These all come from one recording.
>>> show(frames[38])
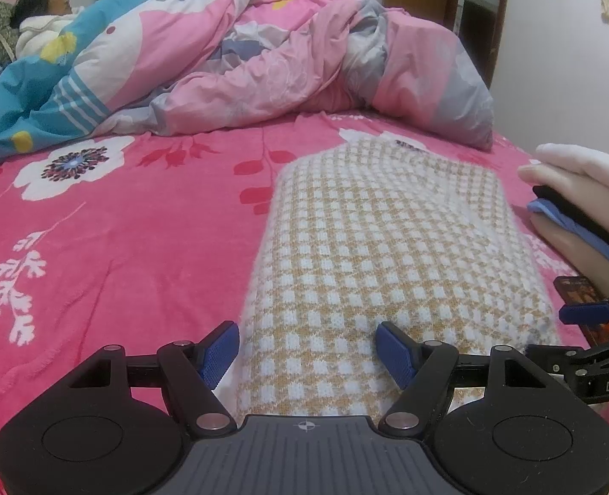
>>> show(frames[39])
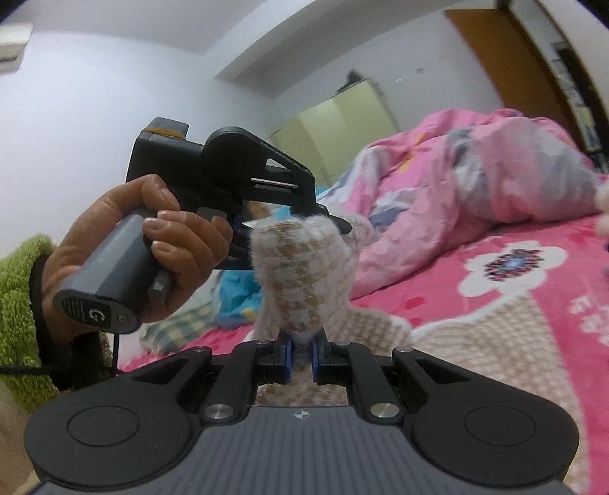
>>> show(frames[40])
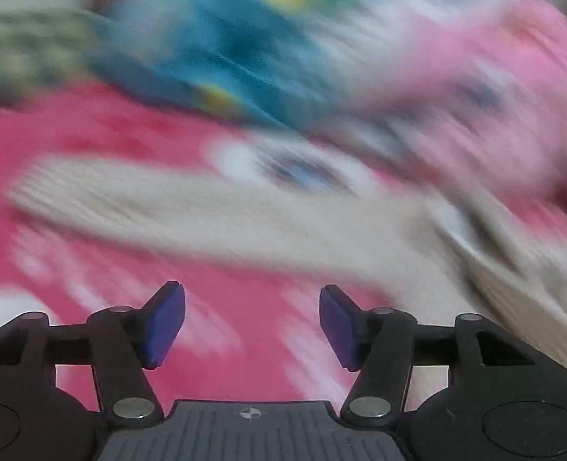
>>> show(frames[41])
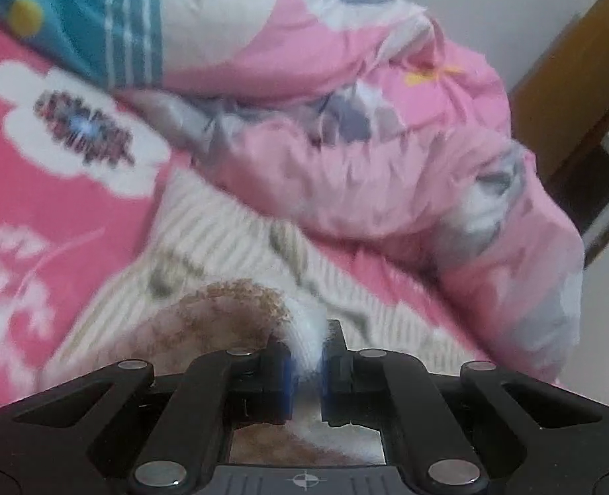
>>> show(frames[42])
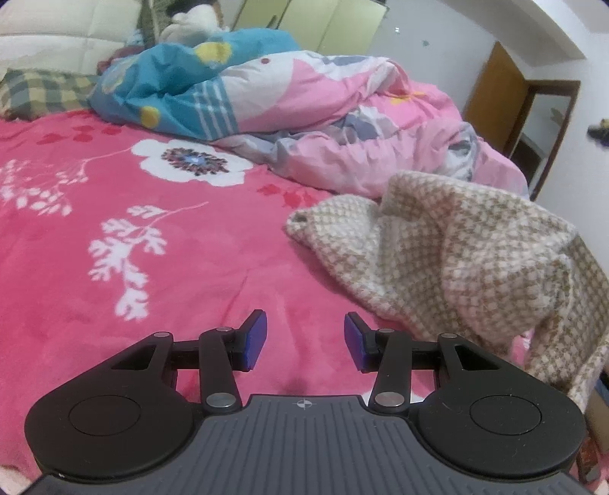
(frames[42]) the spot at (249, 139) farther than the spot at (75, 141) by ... 21.4 cm.
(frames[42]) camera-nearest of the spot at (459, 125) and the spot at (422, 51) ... The spot at (459, 125).
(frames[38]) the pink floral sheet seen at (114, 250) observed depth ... 26.0 cm.
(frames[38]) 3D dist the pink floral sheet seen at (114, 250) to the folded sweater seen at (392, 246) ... 24.1 cm.
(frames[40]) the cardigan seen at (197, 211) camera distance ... 38.7 cm.
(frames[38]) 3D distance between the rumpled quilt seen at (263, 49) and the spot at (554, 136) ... 157.4 cm.
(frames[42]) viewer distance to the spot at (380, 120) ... 71.2 cm.
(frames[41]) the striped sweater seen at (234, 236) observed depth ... 46.1 cm.
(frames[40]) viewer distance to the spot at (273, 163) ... 53.3 cm.
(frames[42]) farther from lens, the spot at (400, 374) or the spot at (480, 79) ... The spot at (480, 79).
